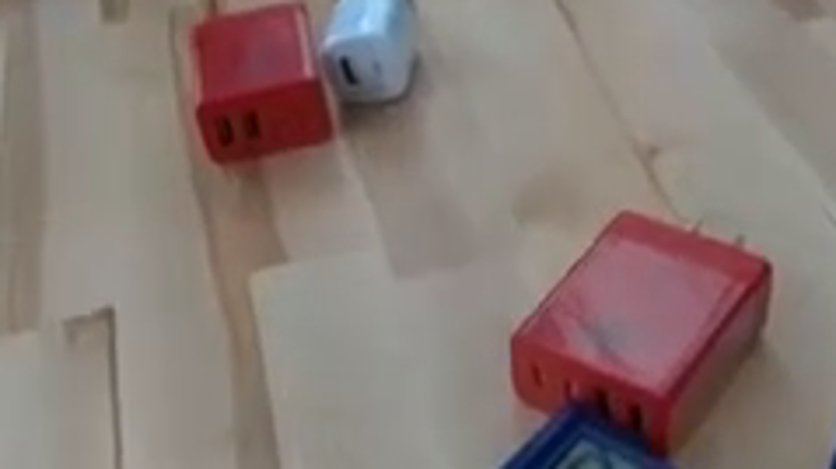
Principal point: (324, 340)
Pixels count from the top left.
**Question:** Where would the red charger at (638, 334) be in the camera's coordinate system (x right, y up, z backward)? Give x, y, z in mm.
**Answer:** (78, 2, -281)

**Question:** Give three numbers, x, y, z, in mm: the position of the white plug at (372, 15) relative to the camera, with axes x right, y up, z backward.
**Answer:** (17, 115, -402)

